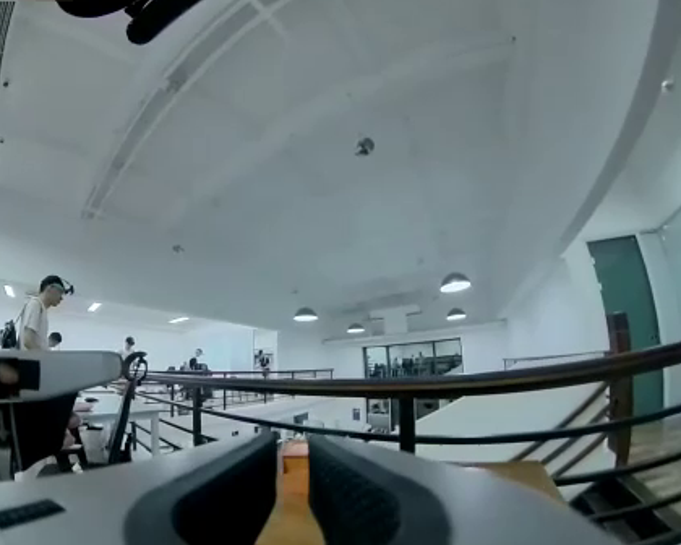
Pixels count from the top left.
**Question:** How far back from the lens is the spot at (124, 255) in meters? No need to be exact. Tell me briefly.
**Answer:** Roughly 3.6 metres.

**Question:** In terms of distance from the camera, does the spot at (120, 145) exceed the spot at (294, 169)? Answer yes or no.
**Answer:** No

**Question:** Which sits further from the lens, the spot at (158, 158) or the spot at (328, 356)? Tell me briefly.
**Answer:** Looks like the spot at (328, 356).

**Question:** please estimate depth for the spot at (334, 111)
Use meters. No need to be exact. Tell me briefly.
**Answer:** It's about 2.4 metres away.

**Question:** What is the distance between the camera and the spot at (398, 248) in meters? No need to be exact. Tell me briefly.
**Answer:** The camera is 5.0 metres from the spot at (398, 248).

